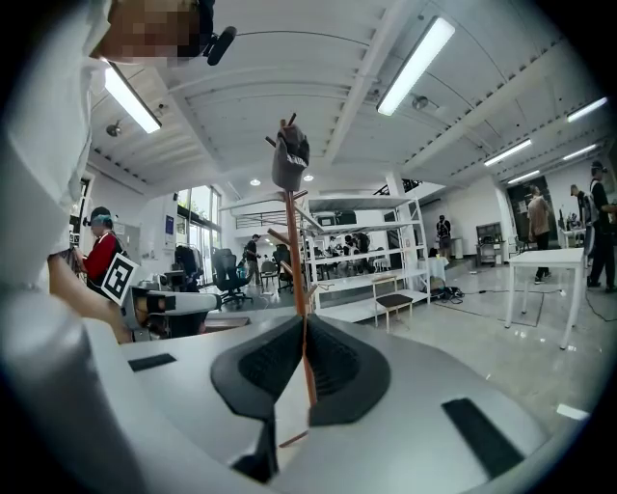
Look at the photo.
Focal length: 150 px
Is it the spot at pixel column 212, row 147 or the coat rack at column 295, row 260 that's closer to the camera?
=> the coat rack at column 295, row 260
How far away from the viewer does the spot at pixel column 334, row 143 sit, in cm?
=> about 202.0 cm
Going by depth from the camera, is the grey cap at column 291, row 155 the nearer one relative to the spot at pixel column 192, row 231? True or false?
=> true
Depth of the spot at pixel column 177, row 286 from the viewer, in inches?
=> about 104.1 in
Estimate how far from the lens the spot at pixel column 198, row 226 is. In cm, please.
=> about 473.7 cm
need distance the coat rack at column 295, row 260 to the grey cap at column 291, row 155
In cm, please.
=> about 37.5 cm
